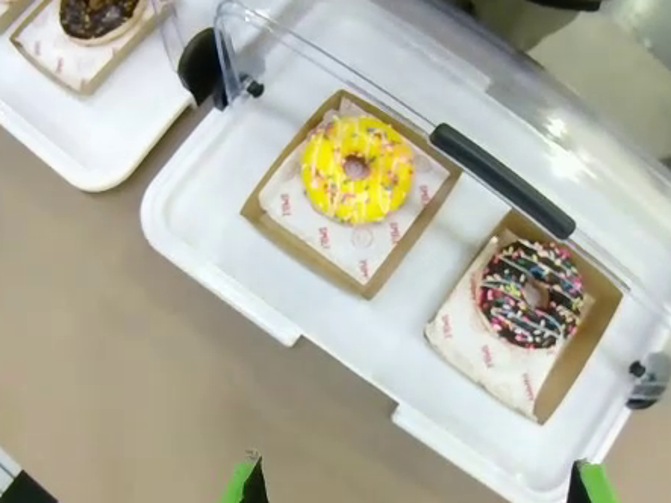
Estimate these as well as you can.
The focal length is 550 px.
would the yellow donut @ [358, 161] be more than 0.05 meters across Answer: Yes
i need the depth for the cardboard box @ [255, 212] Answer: Depth: 0.431 meters.
